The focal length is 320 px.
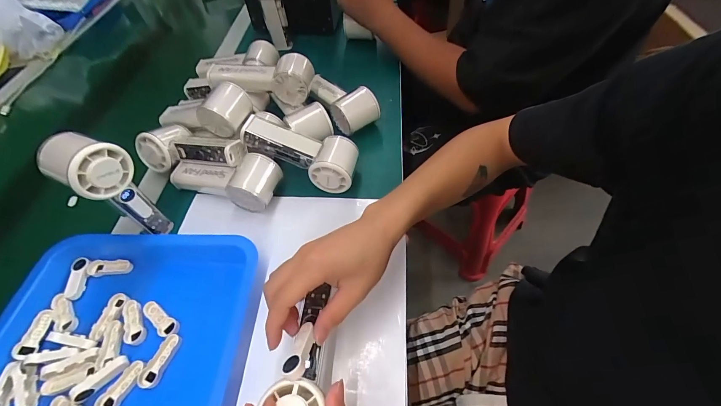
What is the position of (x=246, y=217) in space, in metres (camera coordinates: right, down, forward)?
(-0.153, 0.019, 0.429)

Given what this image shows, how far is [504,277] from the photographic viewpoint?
47.8cm

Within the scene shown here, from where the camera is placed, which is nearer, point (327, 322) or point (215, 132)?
point (327, 322)

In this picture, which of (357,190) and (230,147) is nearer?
(230,147)

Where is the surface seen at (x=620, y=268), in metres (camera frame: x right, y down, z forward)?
(0.258, 0.065, 0.316)

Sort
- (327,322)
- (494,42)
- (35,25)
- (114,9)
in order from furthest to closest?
(114,9)
(35,25)
(494,42)
(327,322)

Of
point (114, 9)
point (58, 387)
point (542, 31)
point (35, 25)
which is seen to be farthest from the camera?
point (114, 9)

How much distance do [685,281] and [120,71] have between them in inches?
57.81

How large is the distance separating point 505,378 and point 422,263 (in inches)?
27.70

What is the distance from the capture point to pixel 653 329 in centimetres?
29.7

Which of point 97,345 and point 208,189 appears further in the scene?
point 208,189

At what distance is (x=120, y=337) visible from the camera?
13.27 inches

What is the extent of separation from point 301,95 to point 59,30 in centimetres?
71.3

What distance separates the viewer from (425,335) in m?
0.440

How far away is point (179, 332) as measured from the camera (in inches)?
13.37

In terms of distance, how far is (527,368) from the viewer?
15.60 inches

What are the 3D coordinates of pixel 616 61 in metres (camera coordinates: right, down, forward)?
(0.403, -0.222, 0.502)

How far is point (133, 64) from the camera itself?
1124 mm

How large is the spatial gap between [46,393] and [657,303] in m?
0.592

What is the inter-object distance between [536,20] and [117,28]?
1244mm

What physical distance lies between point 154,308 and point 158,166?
0.205 metres

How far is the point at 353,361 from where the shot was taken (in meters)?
0.316

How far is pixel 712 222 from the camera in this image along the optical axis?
27.5 cm
